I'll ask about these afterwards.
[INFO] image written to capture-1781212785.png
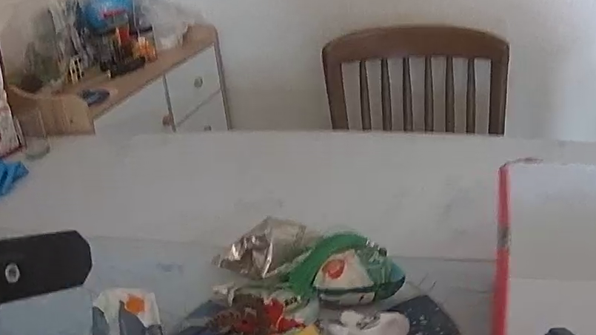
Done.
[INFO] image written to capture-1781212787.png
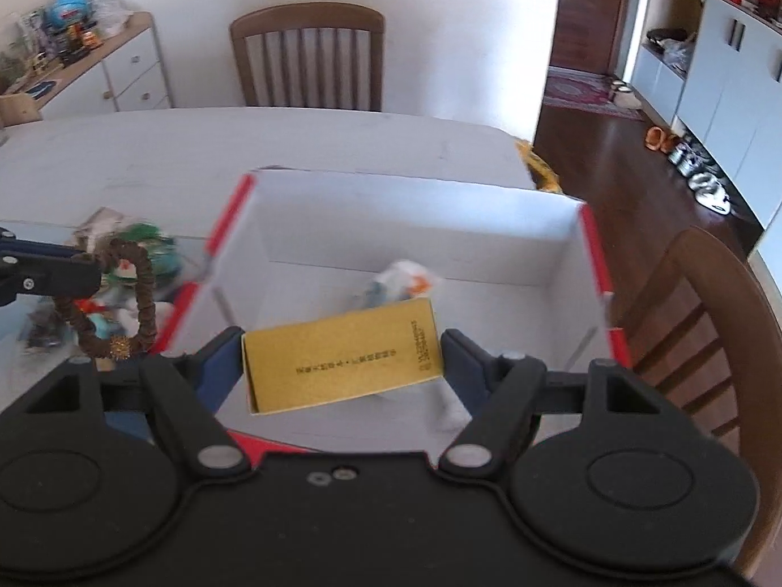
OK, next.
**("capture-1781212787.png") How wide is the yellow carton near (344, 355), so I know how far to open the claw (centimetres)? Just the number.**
2.7

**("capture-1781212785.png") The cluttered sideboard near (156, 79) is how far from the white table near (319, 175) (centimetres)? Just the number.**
66.9

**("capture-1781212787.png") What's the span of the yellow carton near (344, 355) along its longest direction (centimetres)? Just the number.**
6.2

